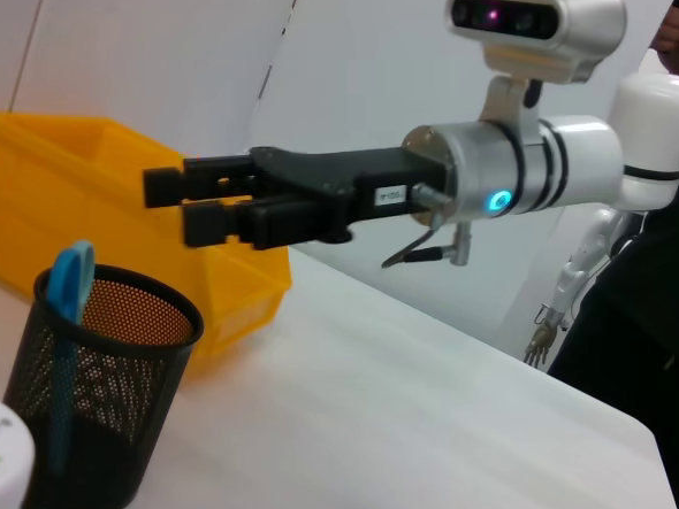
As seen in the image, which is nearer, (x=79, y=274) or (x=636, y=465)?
(x=79, y=274)

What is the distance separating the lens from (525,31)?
0.35m

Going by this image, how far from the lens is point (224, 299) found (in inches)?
23.40

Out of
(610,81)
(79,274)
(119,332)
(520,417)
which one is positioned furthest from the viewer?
(610,81)

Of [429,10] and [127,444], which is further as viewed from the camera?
[429,10]

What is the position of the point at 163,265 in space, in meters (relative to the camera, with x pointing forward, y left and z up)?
(0.475, 0.119, -0.008)

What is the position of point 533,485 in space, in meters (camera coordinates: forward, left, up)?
(0.567, -0.156, -0.187)

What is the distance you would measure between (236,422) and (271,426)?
0.03m

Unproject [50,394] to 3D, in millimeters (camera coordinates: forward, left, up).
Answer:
(327, 134, -65)

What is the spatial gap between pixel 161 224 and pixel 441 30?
0.48 m

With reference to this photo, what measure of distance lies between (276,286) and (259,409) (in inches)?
4.31

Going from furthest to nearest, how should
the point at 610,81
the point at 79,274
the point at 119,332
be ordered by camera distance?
the point at 610,81
the point at 119,332
the point at 79,274

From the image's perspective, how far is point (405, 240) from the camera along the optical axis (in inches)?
34.73

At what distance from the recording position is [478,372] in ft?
2.46

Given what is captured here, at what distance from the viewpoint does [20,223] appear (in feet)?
1.68

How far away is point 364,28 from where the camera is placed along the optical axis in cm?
83.6

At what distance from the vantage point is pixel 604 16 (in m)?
0.34

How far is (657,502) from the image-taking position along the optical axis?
0.63 metres

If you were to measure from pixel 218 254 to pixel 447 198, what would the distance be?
281 millimetres

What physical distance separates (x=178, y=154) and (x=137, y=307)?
251 mm

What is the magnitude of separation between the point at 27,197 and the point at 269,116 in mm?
428

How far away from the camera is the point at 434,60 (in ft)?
2.71

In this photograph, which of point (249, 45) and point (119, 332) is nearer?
point (119, 332)
